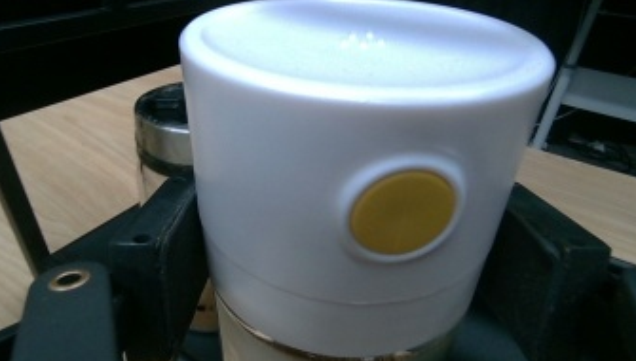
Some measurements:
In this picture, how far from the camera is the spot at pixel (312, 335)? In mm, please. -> Approx. 61 mm
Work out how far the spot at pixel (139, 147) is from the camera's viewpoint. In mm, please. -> Approx. 144 mm
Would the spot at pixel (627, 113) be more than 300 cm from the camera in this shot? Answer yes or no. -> No
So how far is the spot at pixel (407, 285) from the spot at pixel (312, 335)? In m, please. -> Approx. 0.016 m
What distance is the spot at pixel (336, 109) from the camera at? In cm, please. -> Approx. 4.2 cm
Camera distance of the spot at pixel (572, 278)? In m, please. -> Approx. 0.063 m
